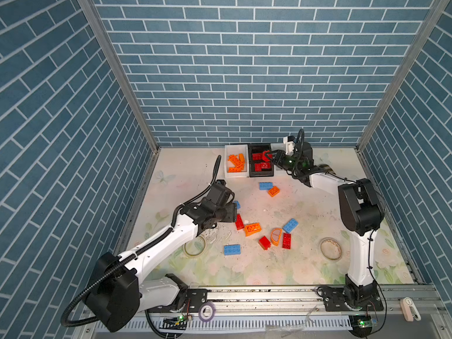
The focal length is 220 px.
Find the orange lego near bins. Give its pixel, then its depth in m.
(274, 191), 1.033 m
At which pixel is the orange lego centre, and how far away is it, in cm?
(249, 229), 89.5 cm
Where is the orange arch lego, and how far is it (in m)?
(275, 232), 0.883 m
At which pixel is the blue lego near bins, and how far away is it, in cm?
(267, 185), 104.7 cm
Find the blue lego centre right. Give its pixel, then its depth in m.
(292, 224), 0.925 m
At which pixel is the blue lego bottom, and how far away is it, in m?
(234, 249), 0.853 m
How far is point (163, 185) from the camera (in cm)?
107.0
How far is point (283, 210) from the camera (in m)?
0.986
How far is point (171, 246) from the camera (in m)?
0.498
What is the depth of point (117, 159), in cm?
92.6
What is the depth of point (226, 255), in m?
0.857
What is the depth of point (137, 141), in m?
1.091
